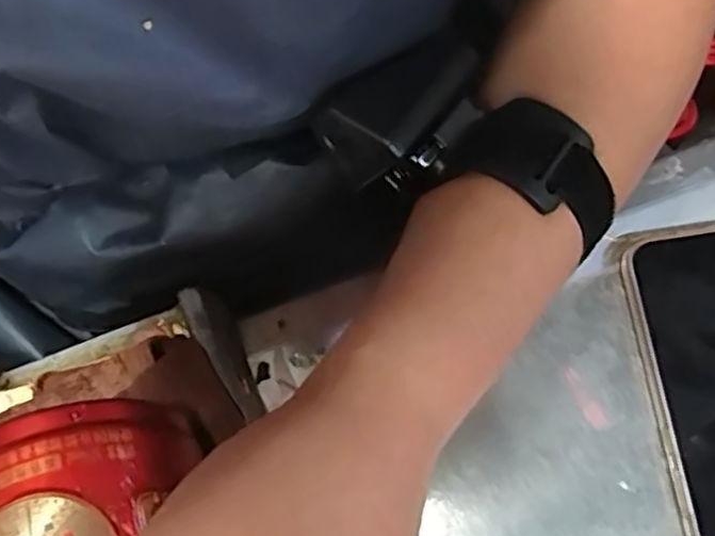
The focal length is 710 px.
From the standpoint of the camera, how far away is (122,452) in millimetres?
210

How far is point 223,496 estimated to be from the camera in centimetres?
17.4

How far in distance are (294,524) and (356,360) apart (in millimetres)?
46

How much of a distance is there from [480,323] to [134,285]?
0.551 feet

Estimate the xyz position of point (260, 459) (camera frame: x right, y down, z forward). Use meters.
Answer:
(-0.023, 0.047, 0.179)

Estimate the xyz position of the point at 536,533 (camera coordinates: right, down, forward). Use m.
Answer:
(0.074, 0.108, 0.284)

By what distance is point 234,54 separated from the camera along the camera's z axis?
0.23m

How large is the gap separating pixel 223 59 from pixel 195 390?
0.12 m

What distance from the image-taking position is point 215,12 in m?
0.21

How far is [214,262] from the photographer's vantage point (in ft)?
1.02

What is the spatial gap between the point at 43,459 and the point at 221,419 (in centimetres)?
6.9

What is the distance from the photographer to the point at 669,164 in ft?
1.05

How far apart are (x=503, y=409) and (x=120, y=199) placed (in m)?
0.18

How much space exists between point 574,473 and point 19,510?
203 millimetres

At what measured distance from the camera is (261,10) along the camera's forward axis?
219 mm

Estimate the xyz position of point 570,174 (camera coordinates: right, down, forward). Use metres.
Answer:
(0.072, -0.031, 0.231)

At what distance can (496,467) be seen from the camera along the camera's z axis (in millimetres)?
291

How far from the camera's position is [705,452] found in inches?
10.81
